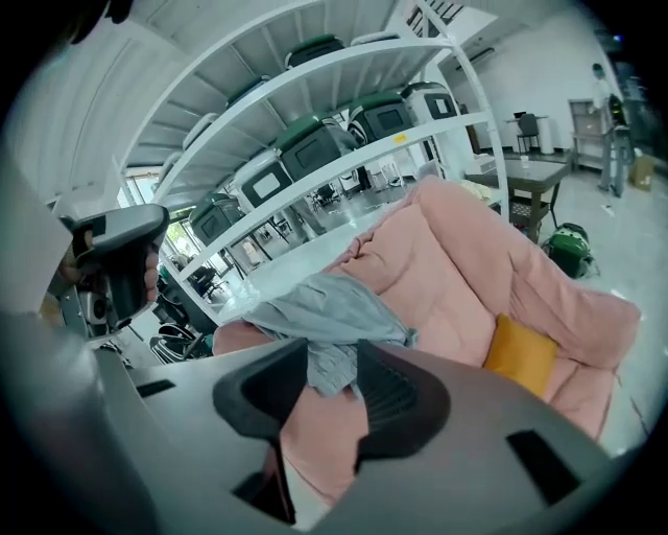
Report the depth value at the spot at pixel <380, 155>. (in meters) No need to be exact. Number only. 0.52
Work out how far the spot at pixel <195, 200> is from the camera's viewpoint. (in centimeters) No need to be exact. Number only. 94
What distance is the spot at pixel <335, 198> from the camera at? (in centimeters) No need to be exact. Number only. 438
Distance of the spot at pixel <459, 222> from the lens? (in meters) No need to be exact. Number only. 0.27
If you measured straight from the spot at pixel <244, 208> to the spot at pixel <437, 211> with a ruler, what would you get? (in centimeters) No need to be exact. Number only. 83
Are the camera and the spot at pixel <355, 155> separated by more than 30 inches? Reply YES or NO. NO
